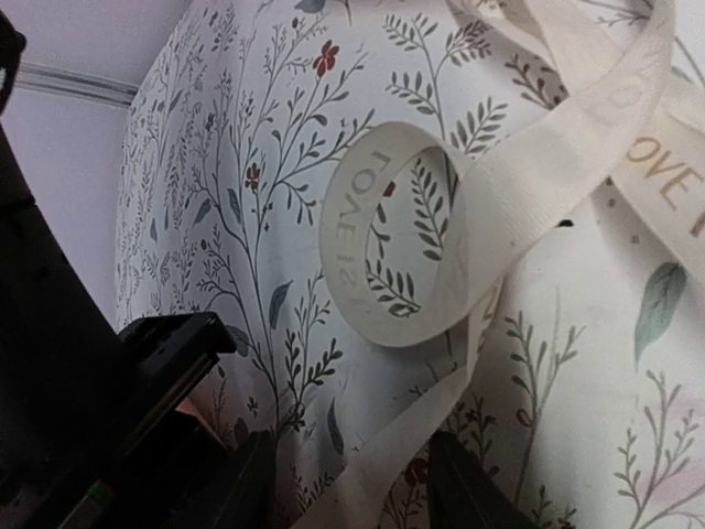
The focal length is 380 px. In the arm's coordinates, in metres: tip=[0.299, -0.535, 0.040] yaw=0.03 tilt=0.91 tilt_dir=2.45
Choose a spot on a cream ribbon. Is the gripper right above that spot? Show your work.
Cream ribbon: at (534, 176)
Where the gripper would land: (412, 423)
Error right in the picture ≈ 0.046 m
Error up in the picture ≈ 0.070 m
Picture right, in the arm's axes = (cos(yaw), sin(yaw)) = (cos(0.03), sin(0.03)) = (1.000, 0.030)
Picture up, in the arm's axes = (-sin(yaw), cos(yaw)) = (-0.030, 1.000)
Move = error right × picture right + error up × picture up = 0.046 × (1.000, 0.030) + 0.070 × (-0.030, 1.000) = (0.044, 0.071) m
Target = tip + move = (0.299, -0.535) + (0.044, 0.071) = (0.343, -0.464) m
Distance to move = √(0.044² + 0.071²) = 0.084 m
Lined up (within 0.02 m)? 0.084 ≥ 0.02, so no
